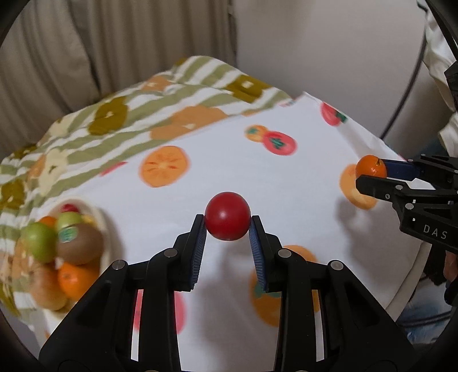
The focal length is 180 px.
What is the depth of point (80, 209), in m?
0.195
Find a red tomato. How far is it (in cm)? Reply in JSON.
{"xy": [277, 142], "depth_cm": 29.0}
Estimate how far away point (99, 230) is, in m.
0.152
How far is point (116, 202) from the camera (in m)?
0.225
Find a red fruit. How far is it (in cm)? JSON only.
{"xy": [228, 213], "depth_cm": 10.7}
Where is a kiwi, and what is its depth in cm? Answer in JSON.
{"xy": [86, 237], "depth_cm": 13.0}
